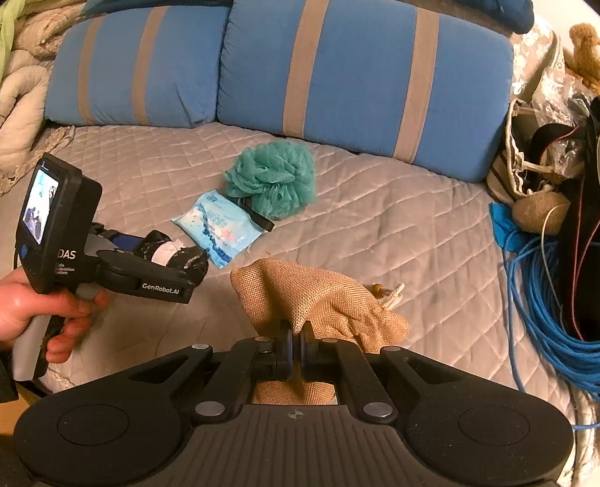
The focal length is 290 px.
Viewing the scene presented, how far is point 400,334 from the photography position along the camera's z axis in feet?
0.472

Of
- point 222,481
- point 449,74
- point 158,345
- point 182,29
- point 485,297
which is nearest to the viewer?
point 222,481

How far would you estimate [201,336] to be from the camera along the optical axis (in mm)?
249

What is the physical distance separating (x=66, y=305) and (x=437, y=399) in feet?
0.752

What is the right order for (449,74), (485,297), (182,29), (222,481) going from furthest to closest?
1. (182,29)
2. (449,74)
3. (485,297)
4. (222,481)

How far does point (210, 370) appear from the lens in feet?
0.266

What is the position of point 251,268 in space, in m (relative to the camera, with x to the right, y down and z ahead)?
(-0.028, 0.014, 0.163)

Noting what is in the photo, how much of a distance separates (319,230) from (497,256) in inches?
10.60

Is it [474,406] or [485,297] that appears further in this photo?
[485,297]

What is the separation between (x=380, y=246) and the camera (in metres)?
0.344

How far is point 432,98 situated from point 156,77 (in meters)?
0.554

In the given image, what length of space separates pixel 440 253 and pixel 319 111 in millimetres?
320

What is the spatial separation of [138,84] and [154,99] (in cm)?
6.2

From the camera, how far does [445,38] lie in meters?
0.353

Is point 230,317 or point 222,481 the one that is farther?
point 230,317

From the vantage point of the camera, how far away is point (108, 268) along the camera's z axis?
180 millimetres

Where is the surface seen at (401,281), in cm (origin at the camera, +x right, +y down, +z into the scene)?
(11.5, 4.2, 30.8)

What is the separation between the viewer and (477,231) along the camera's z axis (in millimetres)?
385

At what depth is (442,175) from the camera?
486mm

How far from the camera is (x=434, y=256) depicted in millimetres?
340

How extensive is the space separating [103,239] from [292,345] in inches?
8.20

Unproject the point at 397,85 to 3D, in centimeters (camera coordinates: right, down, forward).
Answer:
(16.6, -27.1, 41.6)

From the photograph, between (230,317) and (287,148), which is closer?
(230,317)
